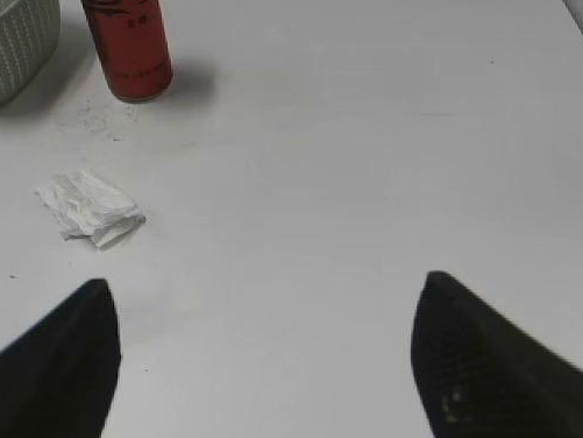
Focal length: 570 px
viewer distance to the can at column 122, row 15 (cm)	39.1
the point at column 358, row 400 to the can at column 122, row 15 dist (cm)	29.4
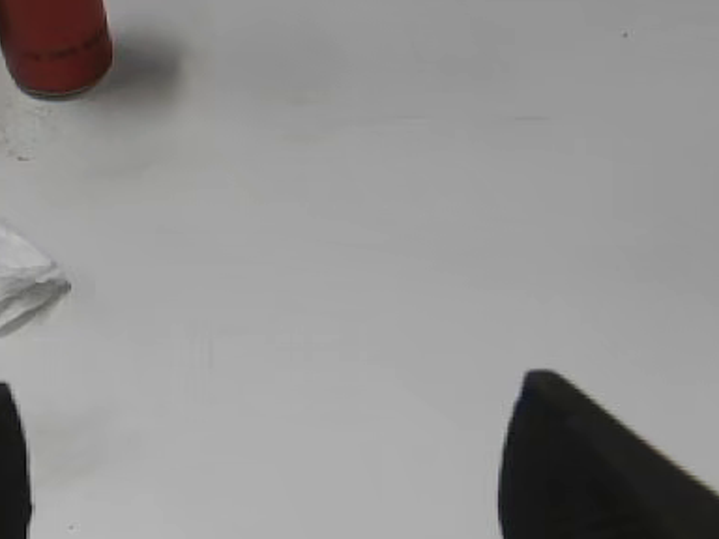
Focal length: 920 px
viewer distance to the point at column 678, row 29 (cm)	49.2
the point at column 429, row 62 to the point at column 470, row 272 dist (cm)	13.4
